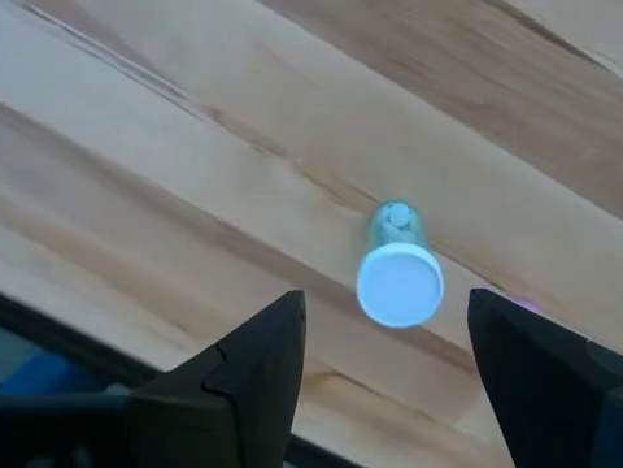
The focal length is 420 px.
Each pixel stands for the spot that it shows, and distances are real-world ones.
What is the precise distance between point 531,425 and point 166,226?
0.169 m

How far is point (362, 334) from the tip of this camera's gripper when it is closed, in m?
0.102

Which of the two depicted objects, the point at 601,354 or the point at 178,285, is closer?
the point at 601,354

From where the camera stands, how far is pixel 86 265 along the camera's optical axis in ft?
0.699

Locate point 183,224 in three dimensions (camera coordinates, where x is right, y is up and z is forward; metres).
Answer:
(-0.057, 0.004, 0.198)

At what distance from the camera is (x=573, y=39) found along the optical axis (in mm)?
147

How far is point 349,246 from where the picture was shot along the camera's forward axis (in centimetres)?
19.0

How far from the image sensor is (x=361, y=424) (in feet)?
0.735

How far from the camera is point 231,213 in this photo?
0.192 meters

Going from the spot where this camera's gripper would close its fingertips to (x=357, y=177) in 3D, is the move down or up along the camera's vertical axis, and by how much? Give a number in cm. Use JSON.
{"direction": "up", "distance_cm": 4.3}

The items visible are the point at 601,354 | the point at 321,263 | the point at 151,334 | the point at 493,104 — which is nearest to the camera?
the point at 601,354

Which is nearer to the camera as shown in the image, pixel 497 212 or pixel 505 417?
pixel 505 417

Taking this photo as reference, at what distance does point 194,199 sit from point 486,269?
0.135 metres

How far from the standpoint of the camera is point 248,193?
0.188 m

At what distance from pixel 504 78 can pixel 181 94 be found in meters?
0.130

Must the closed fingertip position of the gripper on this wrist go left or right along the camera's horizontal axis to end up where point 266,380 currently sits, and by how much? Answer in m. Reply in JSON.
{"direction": "left", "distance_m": 0.029}

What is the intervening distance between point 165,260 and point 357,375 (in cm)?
11.0

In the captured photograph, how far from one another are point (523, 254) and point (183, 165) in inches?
6.10

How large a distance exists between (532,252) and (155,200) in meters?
0.171

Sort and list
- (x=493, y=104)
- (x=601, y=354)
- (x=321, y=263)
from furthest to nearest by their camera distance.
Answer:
(x=321, y=263)
(x=493, y=104)
(x=601, y=354)

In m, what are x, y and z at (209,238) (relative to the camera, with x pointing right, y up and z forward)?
(-0.046, -0.002, 0.198)

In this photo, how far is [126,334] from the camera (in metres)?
0.224

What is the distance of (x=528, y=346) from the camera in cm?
7.3

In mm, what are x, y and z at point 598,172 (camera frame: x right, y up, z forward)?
(119, 26, 162)

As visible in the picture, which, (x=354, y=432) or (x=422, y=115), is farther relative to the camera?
(x=354, y=432)

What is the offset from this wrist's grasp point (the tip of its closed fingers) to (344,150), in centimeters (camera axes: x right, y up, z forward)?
(-0.8, 5.4, 6.8)

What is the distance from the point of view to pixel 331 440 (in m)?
0.230
